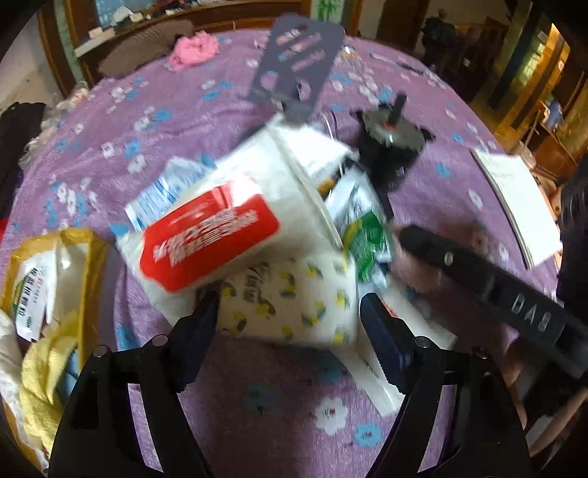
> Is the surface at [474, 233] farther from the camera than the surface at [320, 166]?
Yes
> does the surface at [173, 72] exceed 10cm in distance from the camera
Yes
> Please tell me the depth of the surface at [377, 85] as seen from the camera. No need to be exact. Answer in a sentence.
It's roughly 28cm from the lens.
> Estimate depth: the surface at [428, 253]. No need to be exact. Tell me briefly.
Close to 11cm.
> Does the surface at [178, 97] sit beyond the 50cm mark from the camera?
No
